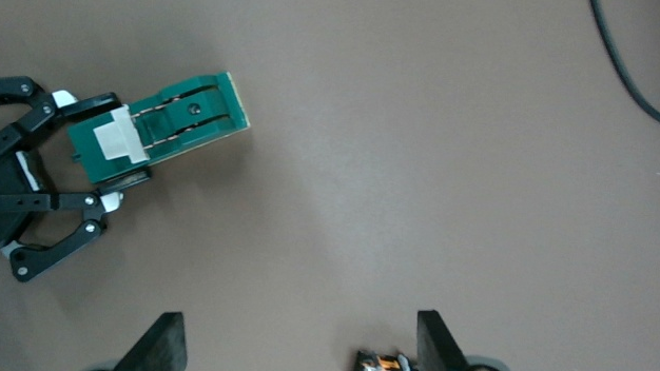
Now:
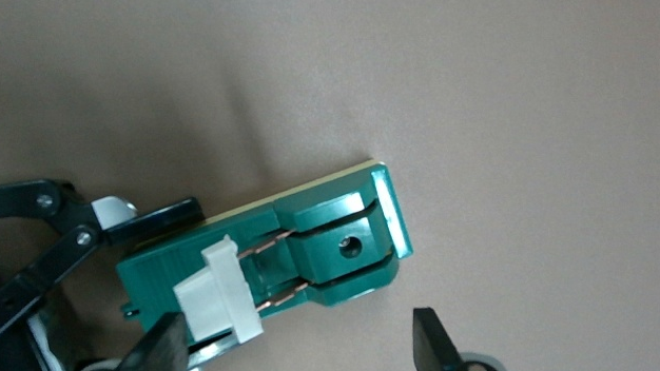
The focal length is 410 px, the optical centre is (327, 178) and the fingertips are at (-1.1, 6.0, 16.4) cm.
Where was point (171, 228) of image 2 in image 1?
[101, 108]
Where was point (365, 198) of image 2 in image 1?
[203, 81]
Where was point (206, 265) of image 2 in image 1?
[112, 118]
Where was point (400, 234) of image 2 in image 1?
[240, 113]
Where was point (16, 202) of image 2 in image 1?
[9, 87]
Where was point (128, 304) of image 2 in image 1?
[74, 151]
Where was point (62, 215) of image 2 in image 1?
[35, 98]
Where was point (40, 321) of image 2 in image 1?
[23, 156]
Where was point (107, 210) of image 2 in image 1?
[60, 97]
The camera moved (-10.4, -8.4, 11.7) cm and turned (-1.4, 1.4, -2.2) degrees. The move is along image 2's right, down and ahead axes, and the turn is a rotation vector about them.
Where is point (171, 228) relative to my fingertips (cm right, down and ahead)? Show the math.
In image 1: (101, 108)
Lens distortion: small
With the camera's turn undone = (101, 108) rotated by (1.4, -1.4, 2.2) degrees = (90, 88)
Disparity in y = 88 - 228 = -140 px
Pixels from centre = 88 - 178 = -90 px
Depth = (focal length × move down - pixels from centre × move ahead) / disparity = (410 × (-8.4) - (-90) × 11.7) / (-140) = (-3444 - (-1053)) / (-140) = -2391 / (-140) = 17.1 cm
Right of the camera = (x - centre x) × depth / focal length = (171 - 327) × 17.1 / 410 = -6.5 cm
Down from the camera = (y - centre y) × depth / focal length = (228 - 178) × 17.1 / 410 = 2.1 cm
Offset = (right, down, depth) - fingertips = (-6.5, 2.1, 17.1) - (-1.1, 6.0, 16.4) = (-5.4, -3.9, 0.7) cm
Between the fingers? no
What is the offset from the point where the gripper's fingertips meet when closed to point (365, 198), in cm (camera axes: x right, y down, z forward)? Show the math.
In image 1: (203, 81)
Lens distortion: small
With the camera's turn undone = (203, 81) rotated by (1.4, -1.4, 2.2) degrees = (195, 65)
Disparity in x = 195 - 365 = -170 px
Pixels from centre = 195 - 327 = -132 px
Depth = (focal length × move right - pixels from centre × move ahead) / disparity = (410 × (-10.4) - (-132) × 11.7) / (-170) = (-4264 - (-1544.4)) / (-170) = -2719.6 / (-170) = 16.0 cm
Right of the camera = (x - centre x) × depth / focal length = (365 - 327) × 16.0 / 410 = 1.5 cm
Down from the camera = (y - centre y) × depth / focal length = (198 - 178) × 16.0 / 410 = 0.8 cm
Offset = (right, down, depth) - fingertips = (1.5, 0.8, 16.0) - (-1.1, 6.0, 16.4) = (2.6, -5.2, -0.4) cm
Between the fingers? no
